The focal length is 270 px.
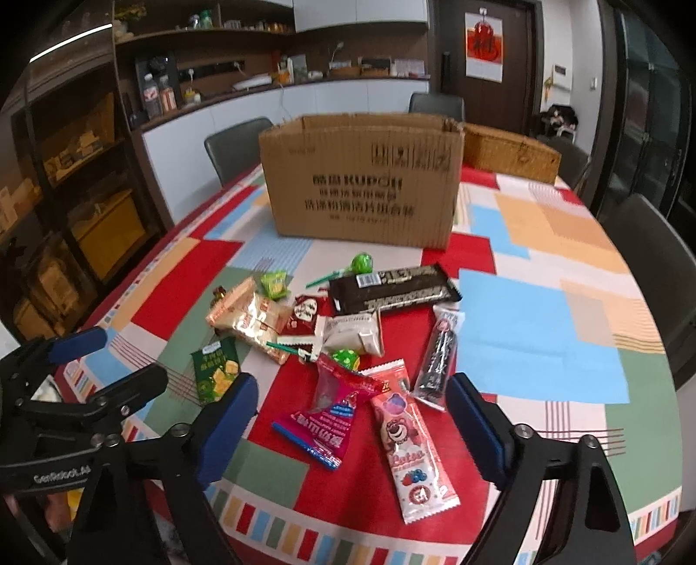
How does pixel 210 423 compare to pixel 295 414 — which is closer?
pixel 210 423

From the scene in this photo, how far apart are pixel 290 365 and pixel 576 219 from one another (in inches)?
23.16

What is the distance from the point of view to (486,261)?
12.17 inches

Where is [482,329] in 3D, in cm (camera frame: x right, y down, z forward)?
(12.8, 2.9, 24.1)

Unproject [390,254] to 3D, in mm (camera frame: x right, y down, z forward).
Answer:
(47, -55, 326)

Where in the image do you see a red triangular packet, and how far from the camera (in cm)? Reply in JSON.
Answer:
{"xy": [331, 413], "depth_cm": 17.1}

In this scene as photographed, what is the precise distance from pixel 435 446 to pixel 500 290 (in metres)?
0.19

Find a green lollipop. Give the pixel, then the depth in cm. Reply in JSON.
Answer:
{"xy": [361, 263], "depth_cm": 28.6}

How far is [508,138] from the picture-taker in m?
0.48

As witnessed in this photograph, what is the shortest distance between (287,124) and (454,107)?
1.62 metres

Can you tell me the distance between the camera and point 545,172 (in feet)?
1.63

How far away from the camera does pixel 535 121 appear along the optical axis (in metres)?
1.49

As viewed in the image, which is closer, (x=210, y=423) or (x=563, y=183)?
(x=210, y=423)

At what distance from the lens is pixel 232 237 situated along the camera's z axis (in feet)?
1.27

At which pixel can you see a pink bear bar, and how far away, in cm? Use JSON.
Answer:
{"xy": [409, 452], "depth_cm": 16.2}

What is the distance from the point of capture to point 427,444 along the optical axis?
16.3 cm

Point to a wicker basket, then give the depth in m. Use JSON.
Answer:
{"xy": [509, 150], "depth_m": 0.487}

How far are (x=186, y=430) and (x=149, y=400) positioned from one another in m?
0.07

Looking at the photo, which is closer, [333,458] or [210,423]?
[210,423]

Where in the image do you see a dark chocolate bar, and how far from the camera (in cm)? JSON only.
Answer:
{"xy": [392, 289], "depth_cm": 26.5}

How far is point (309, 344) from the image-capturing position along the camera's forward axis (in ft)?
0.76

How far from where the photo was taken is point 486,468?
0.07 m
